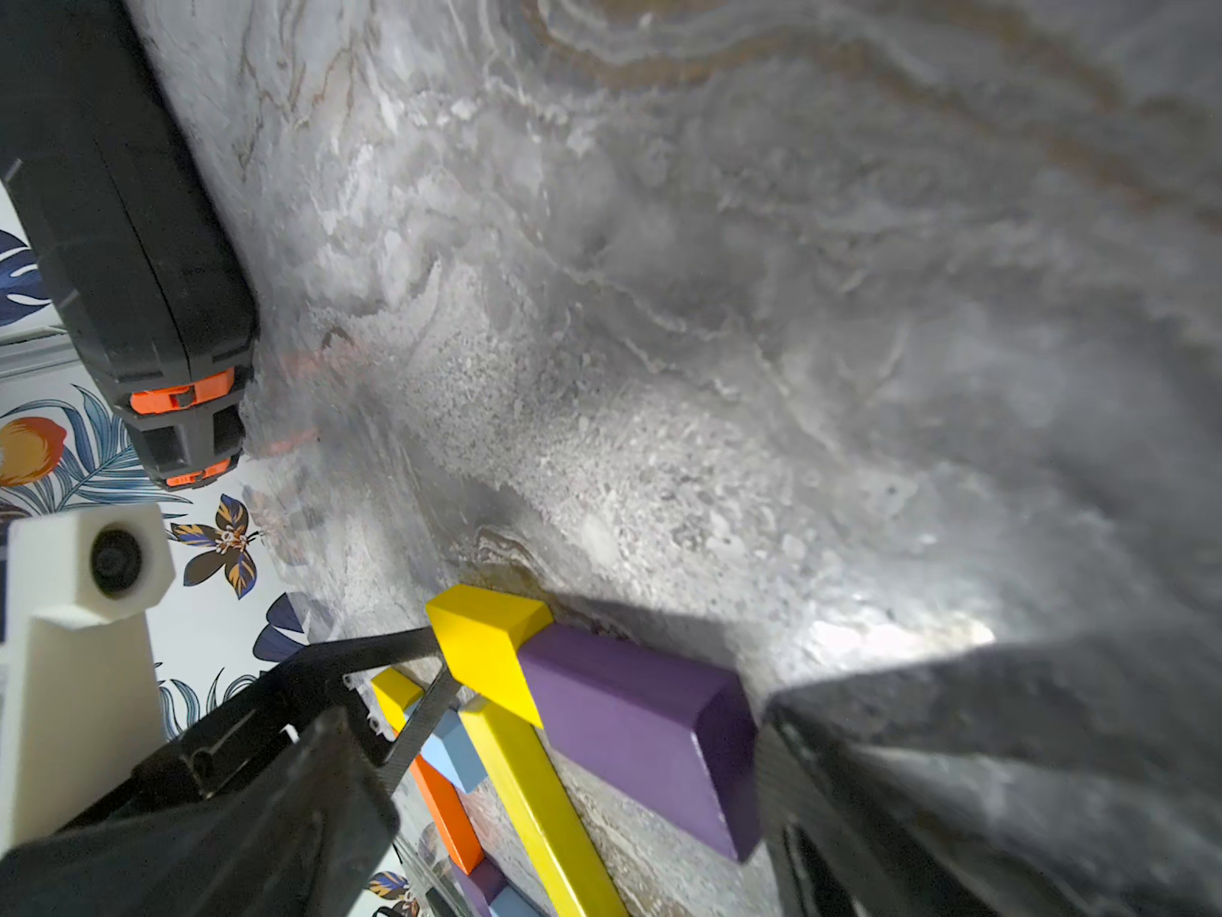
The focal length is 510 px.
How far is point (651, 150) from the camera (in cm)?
7.6
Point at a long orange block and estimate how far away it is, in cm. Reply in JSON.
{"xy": [457, 832], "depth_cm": 32.0}
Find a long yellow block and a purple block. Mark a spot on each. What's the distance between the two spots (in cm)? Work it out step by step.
Long yellow block: pixel (396, 692), depth ≈ 30.6 cm
Purple block: pixel (645, 714), depth ≈ 10.1 cm
Difference across the image ≈ 14.3 cm
Depth difference = 30.6 - 10.1 = 20.5 cm
Total distance = √(difference across the image² + depth difference²) = √(14.3² + 20.5²) = 25.0 cm
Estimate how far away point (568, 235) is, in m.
0.09
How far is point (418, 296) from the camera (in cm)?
14.4
